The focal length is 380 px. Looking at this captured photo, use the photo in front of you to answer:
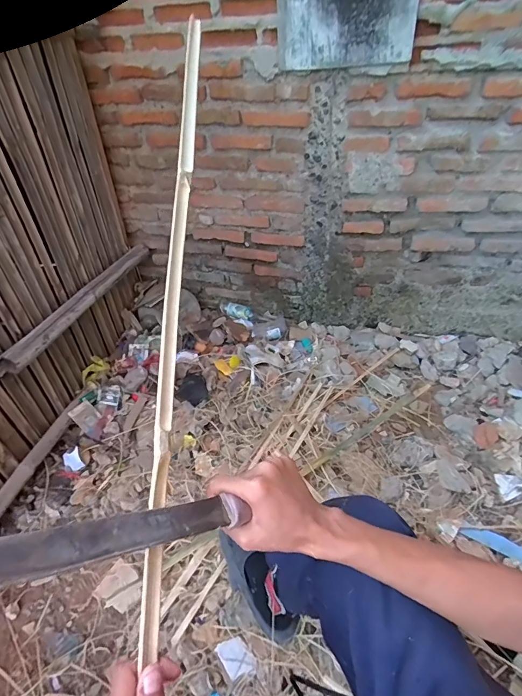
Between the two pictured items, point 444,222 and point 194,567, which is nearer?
point 194,567

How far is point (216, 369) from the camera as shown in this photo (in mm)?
1438

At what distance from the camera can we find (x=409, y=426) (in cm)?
129.7

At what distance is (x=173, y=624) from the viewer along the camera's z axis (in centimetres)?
87.5

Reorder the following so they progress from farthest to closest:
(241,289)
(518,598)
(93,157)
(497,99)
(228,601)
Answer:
(241,289) → (93,157) → (497,99) → (228,601) → (518,598)

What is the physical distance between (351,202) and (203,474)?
3.432ft

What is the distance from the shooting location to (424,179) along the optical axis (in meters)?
1.260

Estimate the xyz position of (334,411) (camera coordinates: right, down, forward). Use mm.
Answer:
(255, 218, 1314)

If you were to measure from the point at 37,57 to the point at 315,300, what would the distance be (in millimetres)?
1177

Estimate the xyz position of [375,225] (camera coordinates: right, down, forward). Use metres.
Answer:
(0.424, -0.456, 1.416)

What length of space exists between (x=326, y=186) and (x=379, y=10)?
0.473 metres

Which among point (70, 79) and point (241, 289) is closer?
point (70, 79)

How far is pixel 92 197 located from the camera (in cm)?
135.1

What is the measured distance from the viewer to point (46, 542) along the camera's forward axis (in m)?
0.282

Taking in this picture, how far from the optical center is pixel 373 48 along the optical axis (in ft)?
3.548

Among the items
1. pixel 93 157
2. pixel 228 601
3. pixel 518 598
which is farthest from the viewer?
pixel 93 157

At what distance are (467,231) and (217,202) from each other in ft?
3.050

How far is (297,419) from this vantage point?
127.7cm

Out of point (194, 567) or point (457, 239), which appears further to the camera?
point (457, 239)

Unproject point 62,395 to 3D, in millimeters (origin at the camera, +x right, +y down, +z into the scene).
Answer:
(-680, 163, 1306)

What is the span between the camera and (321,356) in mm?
1521

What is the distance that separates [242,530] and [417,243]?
52.87 inches

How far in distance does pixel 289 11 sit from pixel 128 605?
1.603 metres
